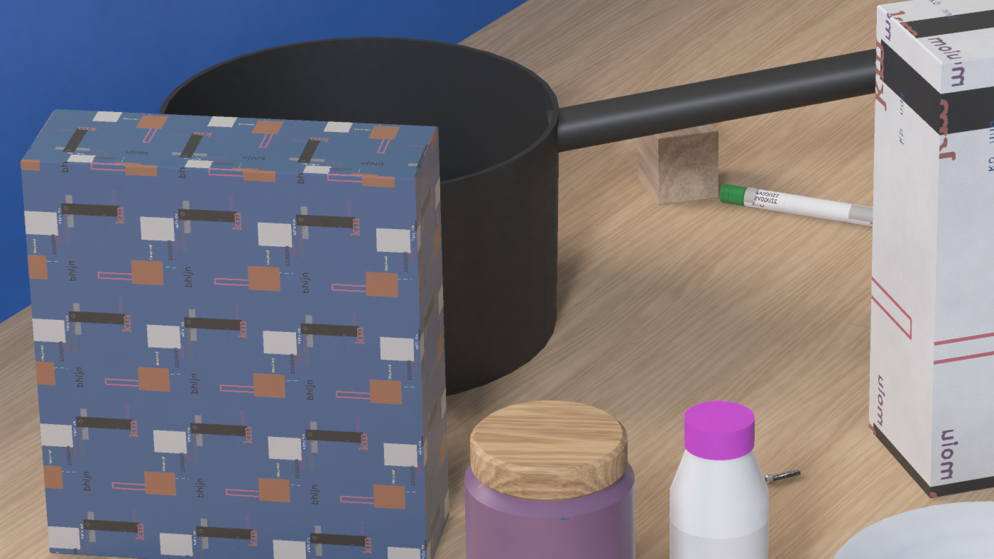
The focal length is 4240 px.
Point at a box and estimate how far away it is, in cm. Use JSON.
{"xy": [238, 336], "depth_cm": 187.7}
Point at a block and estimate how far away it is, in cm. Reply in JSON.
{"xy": [680, 164], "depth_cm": 227.1}
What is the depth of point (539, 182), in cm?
207.8
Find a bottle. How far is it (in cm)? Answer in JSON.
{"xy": [718, 487], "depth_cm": 179.1}
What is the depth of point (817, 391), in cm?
207.5
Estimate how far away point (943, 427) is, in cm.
195.7
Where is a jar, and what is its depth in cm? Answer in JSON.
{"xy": [549, 484], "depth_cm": 168.4}
